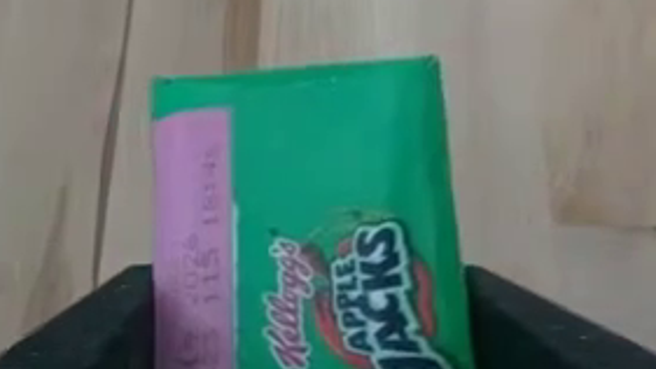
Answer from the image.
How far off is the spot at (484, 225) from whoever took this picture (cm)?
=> Roughly 22.6cm.
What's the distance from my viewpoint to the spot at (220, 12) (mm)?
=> Roughly 249mm.
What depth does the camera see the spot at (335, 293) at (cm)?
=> Roughly 9.4cm.
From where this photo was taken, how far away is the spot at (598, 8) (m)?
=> Roughly 0.251m.
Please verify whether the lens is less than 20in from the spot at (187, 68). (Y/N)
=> Y.
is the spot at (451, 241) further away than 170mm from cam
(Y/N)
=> N.
